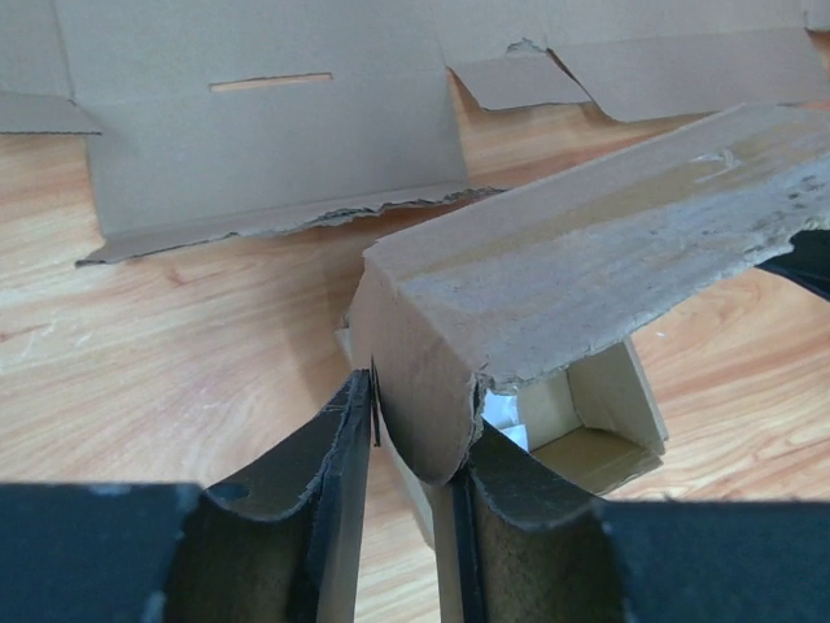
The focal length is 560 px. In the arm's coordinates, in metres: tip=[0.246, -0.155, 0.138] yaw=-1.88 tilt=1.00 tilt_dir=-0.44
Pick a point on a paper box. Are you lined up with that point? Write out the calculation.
Paper box: pixel (258, 109)
Going straight down, the gripper lands at: (398, 382)
Offset right in the picture ≈ -0.047 m
Offset up in the picture ≈ 0.127 m
Picture right, in the arm's axes = (cos(yaw), sin(yaw)) = (cos(-1.88), sin(-1.88)) = (-0.304, -0.953)
Picture up, in the arm's axes = (-sin(yaw), cos(yaw)) = (0.953, -0.304)
Move = offset right × picture right + offset up × picture up = -0.047 × (-0.304, -0.953) + 0.127 × (0.953, -0.304) = (0.135, 0.006) m
Goal = tip + move = (0.246, -0.155) + (0.135, 0.006) = (0.381, -0.149) m
Length of the move = √(0.135² + 0.006²) = 0.135 m
Lined up (within 0.02 m)? 0.135 ≥ 0.02, so no
